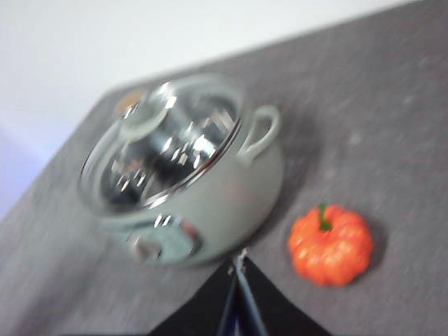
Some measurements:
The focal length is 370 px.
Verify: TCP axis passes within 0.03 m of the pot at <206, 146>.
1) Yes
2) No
2) No
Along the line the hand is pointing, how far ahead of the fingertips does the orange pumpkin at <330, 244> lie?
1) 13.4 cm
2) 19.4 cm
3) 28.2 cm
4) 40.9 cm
2) 19.4 cm
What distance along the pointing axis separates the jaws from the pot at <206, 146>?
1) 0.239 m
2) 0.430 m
2) 0.430 m
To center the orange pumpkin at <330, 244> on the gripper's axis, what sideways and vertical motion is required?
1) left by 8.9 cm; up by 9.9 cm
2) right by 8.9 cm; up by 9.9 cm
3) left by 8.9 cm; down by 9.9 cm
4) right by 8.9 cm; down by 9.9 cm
4) right by 8.9 cm; down by 9.9 cm
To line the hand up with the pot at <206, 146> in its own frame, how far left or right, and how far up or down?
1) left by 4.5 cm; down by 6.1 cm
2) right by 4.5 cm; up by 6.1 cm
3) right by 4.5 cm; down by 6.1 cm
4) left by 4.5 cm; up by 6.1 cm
1) left by 4.5 cm; down by 6.1 cm
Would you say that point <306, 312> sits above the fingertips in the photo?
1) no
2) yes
1) no
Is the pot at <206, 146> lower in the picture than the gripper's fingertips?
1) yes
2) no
2) no
